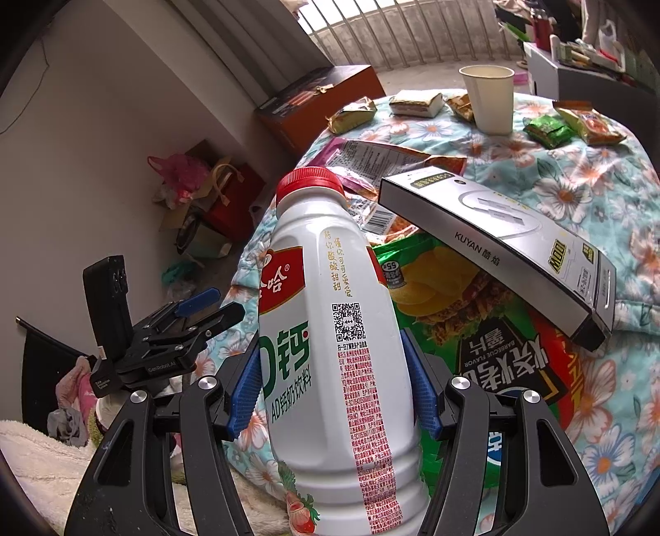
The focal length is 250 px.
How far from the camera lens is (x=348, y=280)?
3.81 inches

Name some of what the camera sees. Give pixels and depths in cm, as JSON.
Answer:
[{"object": "green chip bag", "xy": [454, 297], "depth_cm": 18.2}, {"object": "paper cup", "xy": [491, 99], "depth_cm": 19.7}, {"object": "white drink bottle", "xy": [330, 289], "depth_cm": 9.2}, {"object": "grey carton", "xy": [495, 231], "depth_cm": 13.4}]

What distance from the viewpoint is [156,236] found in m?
1.150

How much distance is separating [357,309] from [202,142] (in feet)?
4.290

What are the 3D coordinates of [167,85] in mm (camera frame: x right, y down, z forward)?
(-734, -802, 680)

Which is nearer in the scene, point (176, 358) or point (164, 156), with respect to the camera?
point (176, 358)

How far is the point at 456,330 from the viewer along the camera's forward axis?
17.0 centimetres

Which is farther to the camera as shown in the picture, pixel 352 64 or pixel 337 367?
pixel 352 64

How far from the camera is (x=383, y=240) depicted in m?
0.227

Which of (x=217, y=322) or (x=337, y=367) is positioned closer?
(x=337, y=367)

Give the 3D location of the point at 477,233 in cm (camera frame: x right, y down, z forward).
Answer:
(8.7, -2.3, 13.9)

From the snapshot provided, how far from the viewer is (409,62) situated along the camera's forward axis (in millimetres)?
1429

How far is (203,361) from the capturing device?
0.925 feet

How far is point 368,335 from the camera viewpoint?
88 millimetres

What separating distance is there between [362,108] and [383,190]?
26.3 cm

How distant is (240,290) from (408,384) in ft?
0.899

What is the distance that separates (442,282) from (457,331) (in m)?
0.041

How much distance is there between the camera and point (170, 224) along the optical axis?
1.064 m
